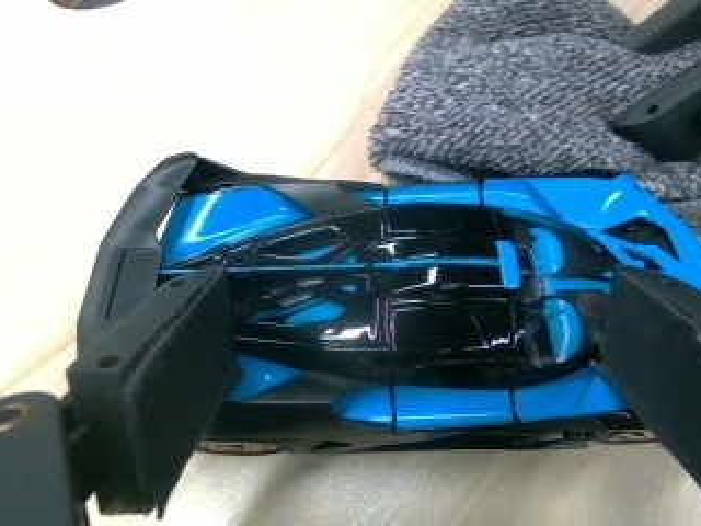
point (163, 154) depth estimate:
0.17 metres
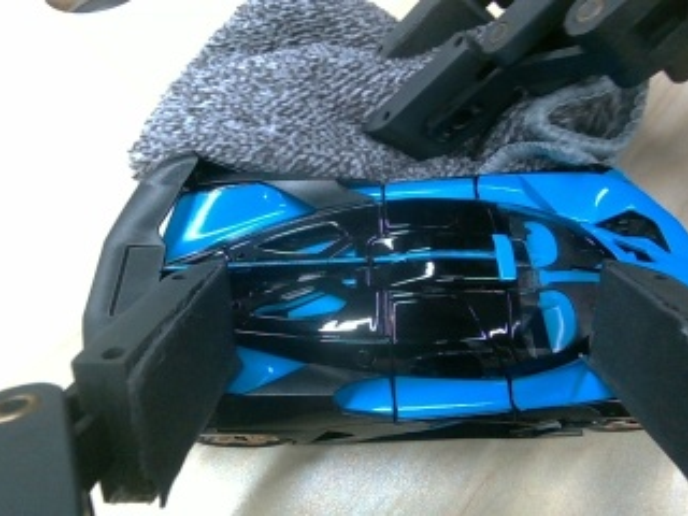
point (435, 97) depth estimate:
0.12 metres
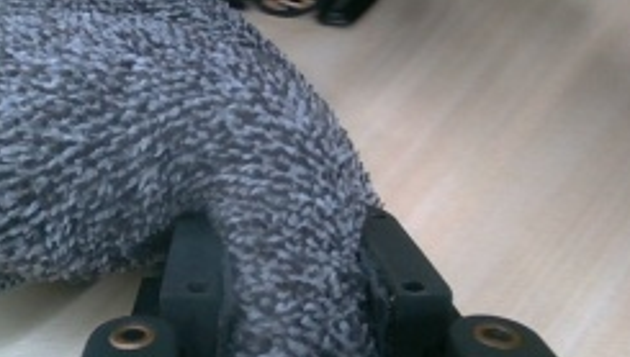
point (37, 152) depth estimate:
0.08 metres
